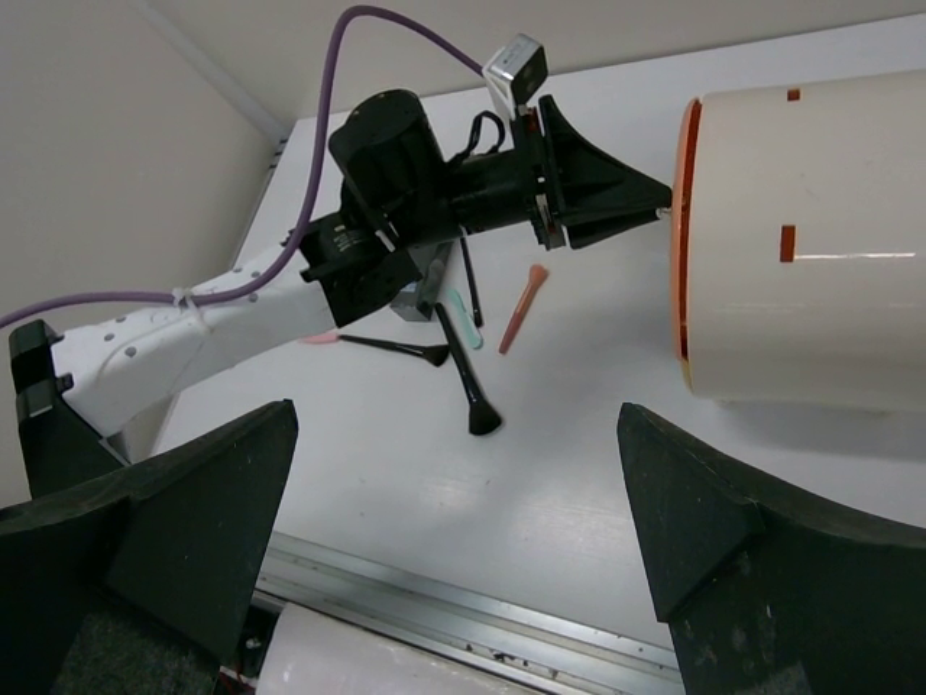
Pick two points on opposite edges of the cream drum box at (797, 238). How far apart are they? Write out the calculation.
Real size ≈ 21.5 cm
Opposite edges: (797, 84), (797, 401)
Apparent size = 401 − 84 = 317 px
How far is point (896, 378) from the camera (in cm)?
35.3
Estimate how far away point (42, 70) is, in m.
0.75
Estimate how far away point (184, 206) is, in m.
0.93
